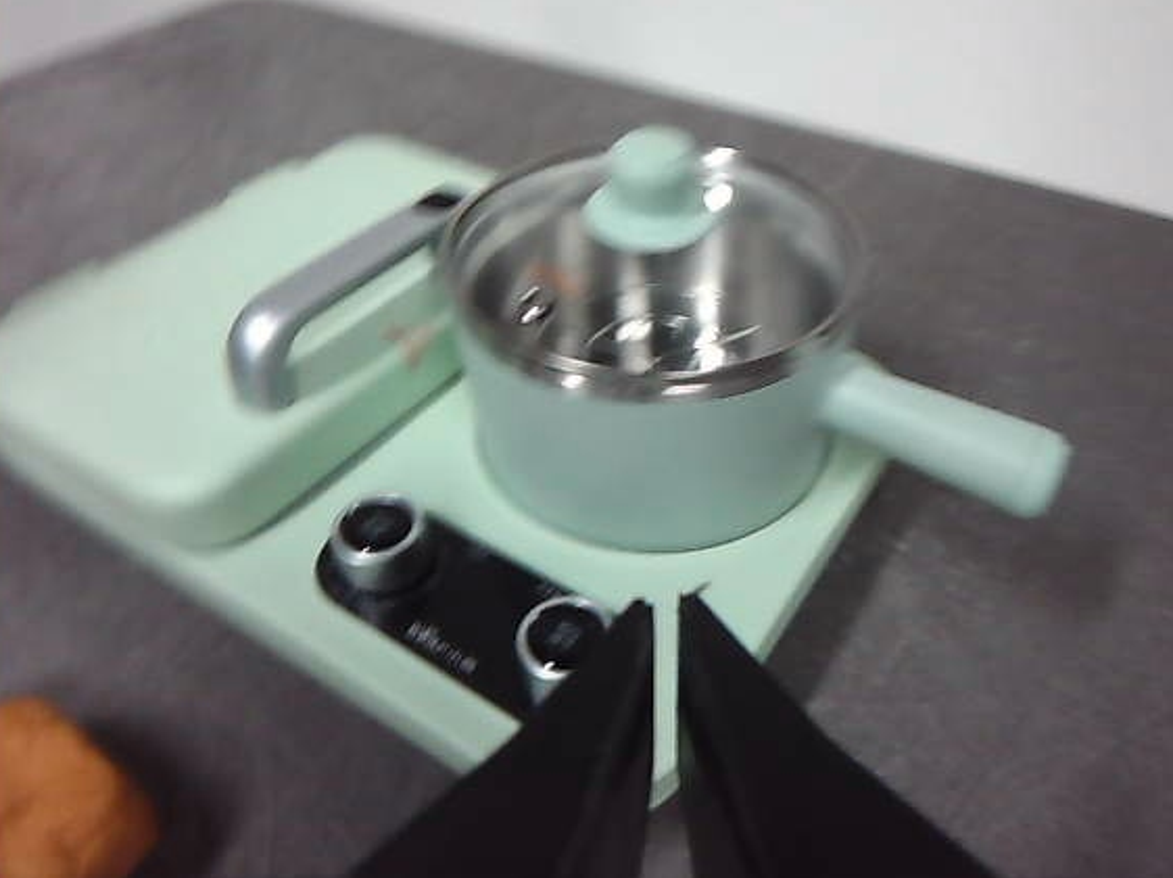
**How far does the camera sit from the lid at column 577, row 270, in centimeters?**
40.4 cm.

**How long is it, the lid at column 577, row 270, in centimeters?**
15.6 cm.

